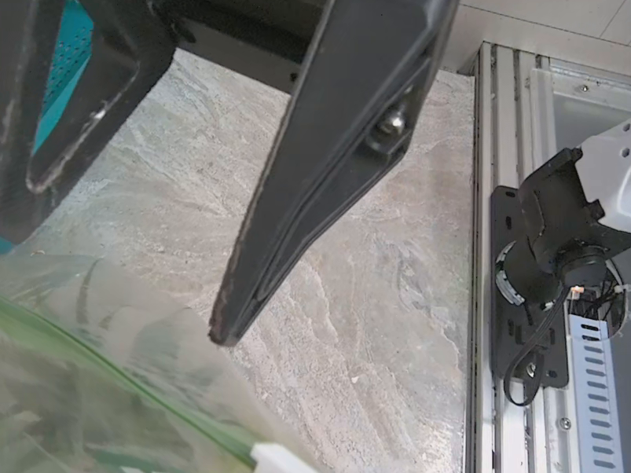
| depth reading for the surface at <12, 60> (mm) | 115 |
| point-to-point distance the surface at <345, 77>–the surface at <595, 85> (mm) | 694 |
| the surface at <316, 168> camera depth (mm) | 113 |
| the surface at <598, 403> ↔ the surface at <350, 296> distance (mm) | 247 |
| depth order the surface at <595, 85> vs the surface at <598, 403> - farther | surface at <595, 85> |
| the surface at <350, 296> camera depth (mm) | 497 |
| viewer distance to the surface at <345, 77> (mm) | 110 |
